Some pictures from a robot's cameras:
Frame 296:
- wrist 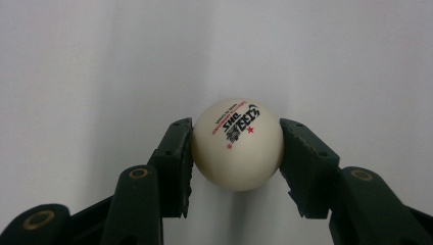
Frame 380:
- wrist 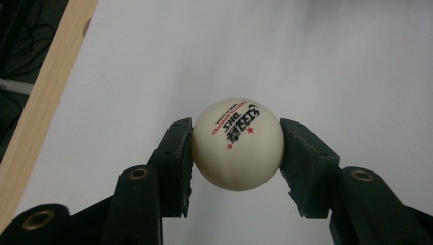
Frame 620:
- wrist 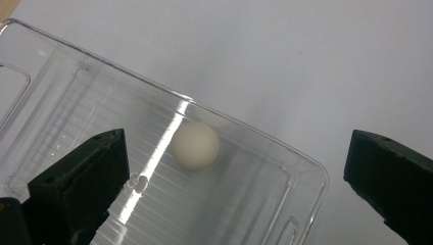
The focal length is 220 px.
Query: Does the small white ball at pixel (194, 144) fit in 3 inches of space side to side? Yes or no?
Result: Yes
